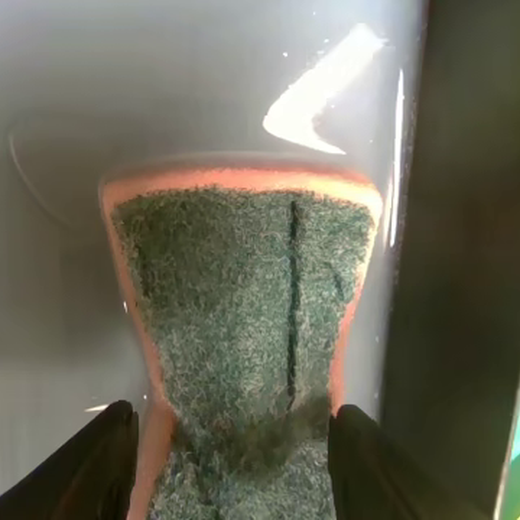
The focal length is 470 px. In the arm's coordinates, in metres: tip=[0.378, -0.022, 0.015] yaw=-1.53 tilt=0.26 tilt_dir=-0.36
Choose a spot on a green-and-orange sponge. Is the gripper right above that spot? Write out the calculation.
Green-and-orange sponge: pixel (241, 304)
Spot straight below the gripper: (231, 427)
Error right in the picture ~ 0.000 m
Error up in the picture ~ 0.029 m
Picture right, in the arm's axes = (cos(yaw), sin(yaw)) = (cos(-1.53), sin(-1.53)) = (0.041, -0.999)
Picture up, in the arm's axes = (-sin(yaw), cos(yaw)) = (0.999, 0.041)
Move = error right * picture right + error up * picture up = 0.000 * (0.041, -0.999) + 0.029 * (0.999, 0.041) = (0.029, 0.001) m
Target = tip + move = (0.378, -0.022) + (0.029, 0.001) = (0.407, -0.021) m
Length of the move = sqrt(0.029**2 + 0.001**2) = 0.029 m
Lined up (within 0.02 m)? 0.029 >= 0.02, so no
